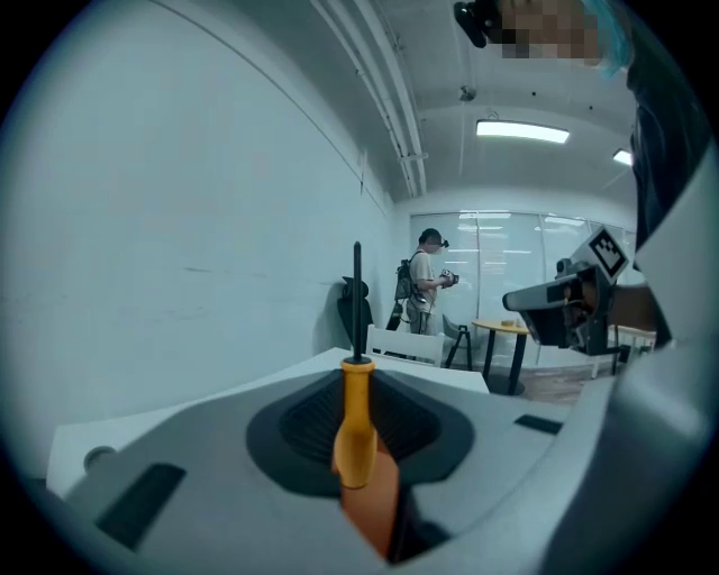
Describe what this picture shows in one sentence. A fisheye view from a gripper shows a yellow-handled tool with a dark shaft in front of a white table, with a person in a cap standing further back in a white room and another person close by on the right.
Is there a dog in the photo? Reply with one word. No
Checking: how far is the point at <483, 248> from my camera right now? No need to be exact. Depth: 219 centimetres.
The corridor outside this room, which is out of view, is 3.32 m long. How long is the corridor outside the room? The corridor is 3.32 m long.
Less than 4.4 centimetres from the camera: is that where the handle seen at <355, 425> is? Nope
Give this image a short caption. Gripper view of a yellow-handled tool
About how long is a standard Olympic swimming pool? A standard Olympic swimming pool is 50 metres long.
